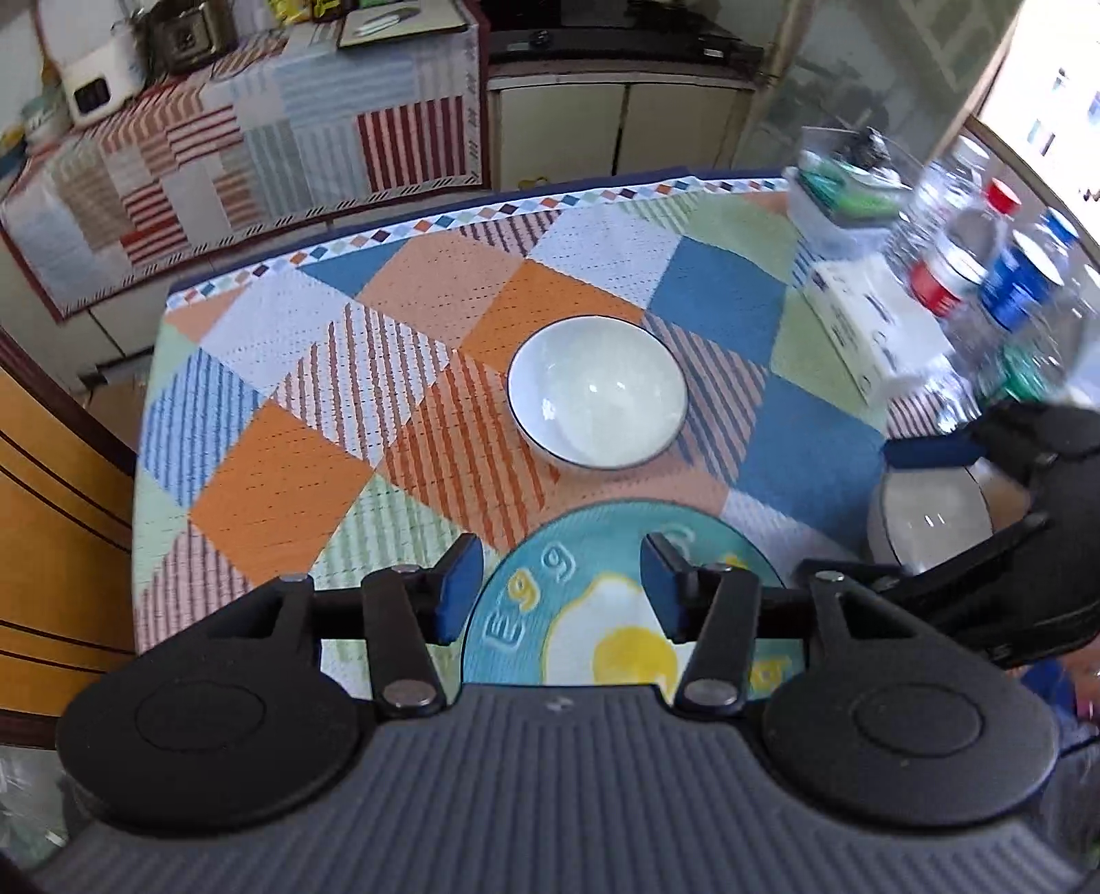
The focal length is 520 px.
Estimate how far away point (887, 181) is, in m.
0.420
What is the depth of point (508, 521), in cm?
35.2
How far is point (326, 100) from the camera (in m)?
0.882
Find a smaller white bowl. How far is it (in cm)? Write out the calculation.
Pixel: (597, 393)
Endpoints: (507, 393), (687, 393)
Size in pixels = 687 - 507 = 180 px
Physical size: about 12.0 cm
Distance from the camera = focal length * physical size / size in pixels = 520 * 12.0 / 180 = 34.7 cm
